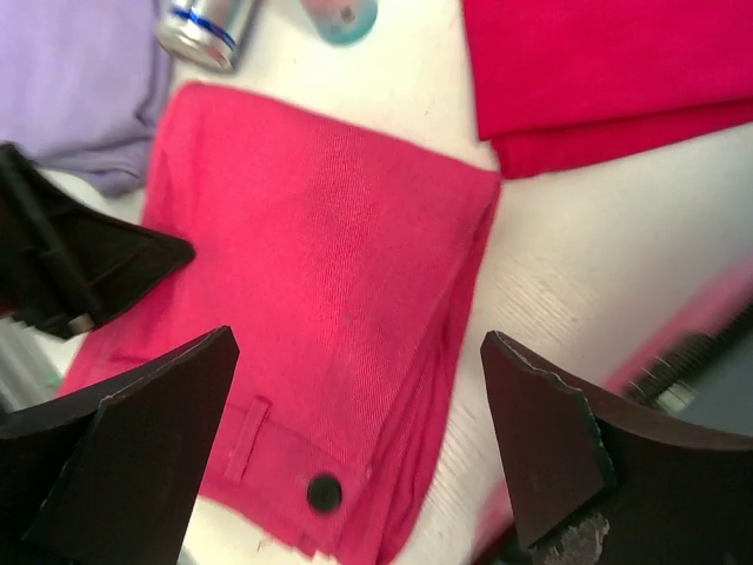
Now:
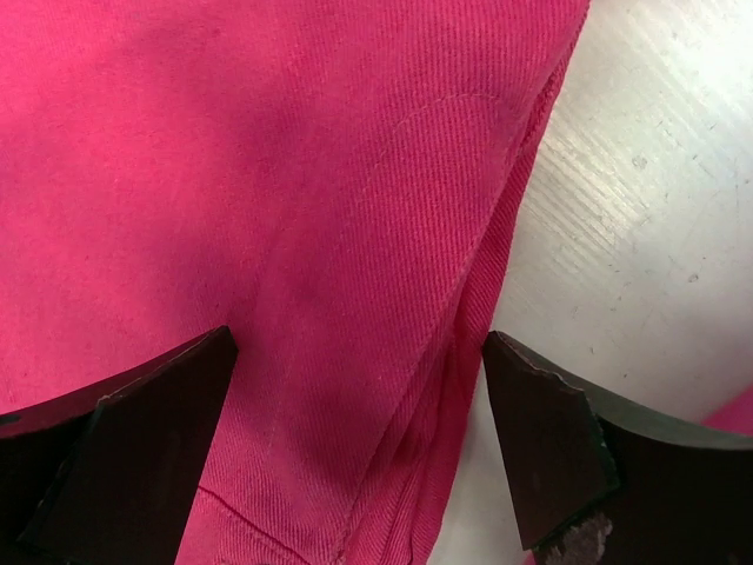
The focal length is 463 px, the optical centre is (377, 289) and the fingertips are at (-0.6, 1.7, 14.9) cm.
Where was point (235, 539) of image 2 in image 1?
[308, 458]
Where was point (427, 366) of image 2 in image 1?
[424, 351]
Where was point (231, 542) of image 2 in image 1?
[305, 459]
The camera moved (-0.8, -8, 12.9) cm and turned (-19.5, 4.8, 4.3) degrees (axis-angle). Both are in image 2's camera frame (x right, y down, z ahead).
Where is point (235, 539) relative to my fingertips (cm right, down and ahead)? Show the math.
Match in image 1: (308, 458)
Lens distortion: small
Corrected for the turn = (308, 458) rotated by (19.5, -4.8, -4.3) degrees = (280, 301)
Shift in y = 301 - 539 = -238 px
Pixels from centre = 301 - 289 = 12 px
Depth = (focal length × move down - pixels from centre × move ahead) / shift = (463 × (-8) - 12 × 12.9) / (-238) = (-3704 - 154.8) / (-238) = -3858.8 / (-238) = 16.2 cm
Right of the camera ≈ -5.0 cm
Down from the camera ≈ 8.9 cm
Offset = (right, down, depth) - fingertips = (-5.0, 8.9, 16.2) - (-0.6, 1.7, 14.9) = (-4.4, 7.2, 1.3) cm
Between the fingers? no
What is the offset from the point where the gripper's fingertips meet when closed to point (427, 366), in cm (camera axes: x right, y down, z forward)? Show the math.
Match in image 1: (424, 351)
Lens distortion: small
Corrected for the turn = (424, 351) rotated by (19.5, -4.8, -4.3) degrees = (384, 190)
Shift in y = 190 - 366 = -176 px
Pixels from centre = 190 - 289 = -99 px
Depth = (focal length × move down - pixels from centre × move ahead) / shift = (463 × (-8) - (-99) × 12.9) / (-176) = (-3704 - (-1277.1)) / (-176) = -2426.9 / (-176) = 13.8 cm
Right of the camera = (x - centre x) × depth / focal length = (427 - 377) × 13.8 / 463 = 1.5 cm
Down from the camera = (y - centre y) × depth / focal length = (366 - 289) × 13.8 / 463 = 2.3 cm
Offset = (right, down, depth) - fingertips = (1.5, 2.3, 13.8) - (-0.6, 1.7, 14.9) = (2.1, 0.6, -1.1) cm
Between the fingers? maybe
